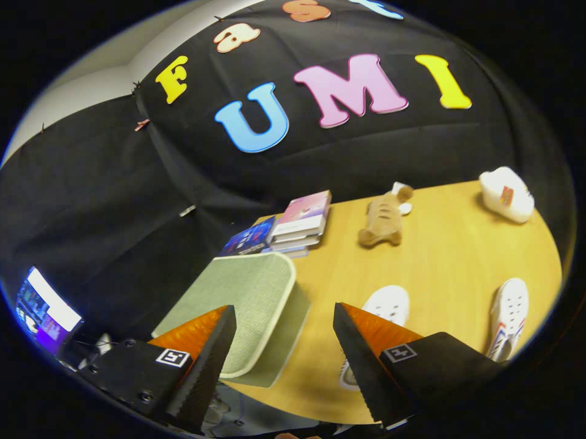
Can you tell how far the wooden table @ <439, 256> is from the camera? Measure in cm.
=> roughly 36.8 cm
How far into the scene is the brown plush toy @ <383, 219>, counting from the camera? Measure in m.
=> roughly 0.507 m
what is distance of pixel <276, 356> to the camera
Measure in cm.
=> roughly 27.4 cm
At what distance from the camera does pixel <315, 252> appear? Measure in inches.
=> roughly 24.4 in
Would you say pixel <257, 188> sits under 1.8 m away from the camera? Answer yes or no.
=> yes
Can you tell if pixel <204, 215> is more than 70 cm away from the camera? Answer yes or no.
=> yes
